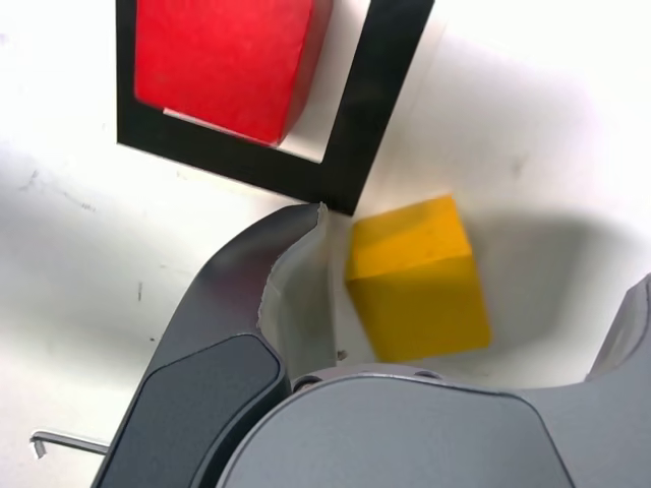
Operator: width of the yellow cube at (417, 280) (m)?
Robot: 0.039 m.
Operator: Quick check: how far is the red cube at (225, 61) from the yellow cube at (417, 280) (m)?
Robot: 0.082 m.
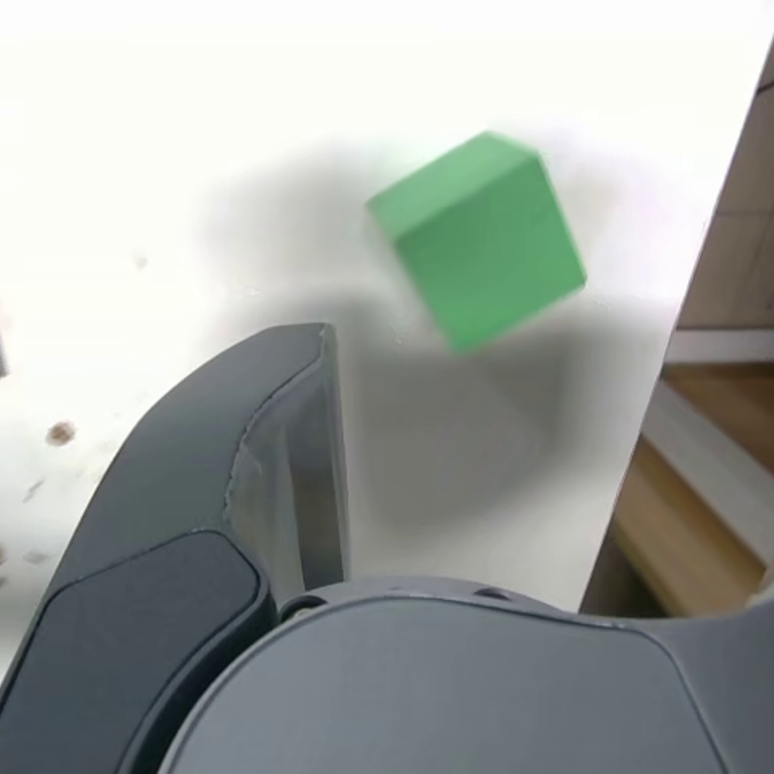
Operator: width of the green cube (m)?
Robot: 0.040 m.
